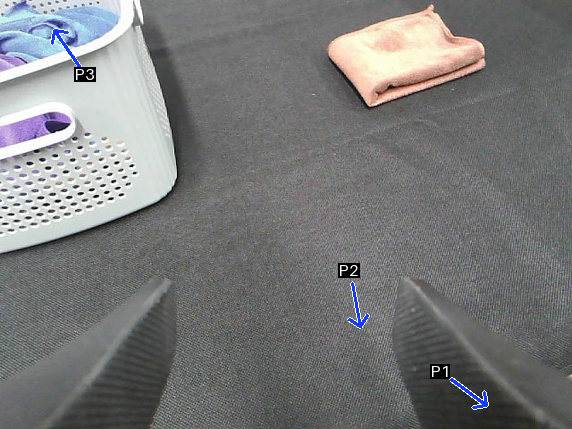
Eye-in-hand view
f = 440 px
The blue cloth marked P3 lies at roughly 50.3cm from the camera.
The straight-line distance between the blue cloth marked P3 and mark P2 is 45.8cm.
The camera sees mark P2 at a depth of 36.7cm.
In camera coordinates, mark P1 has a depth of 7.3cm.
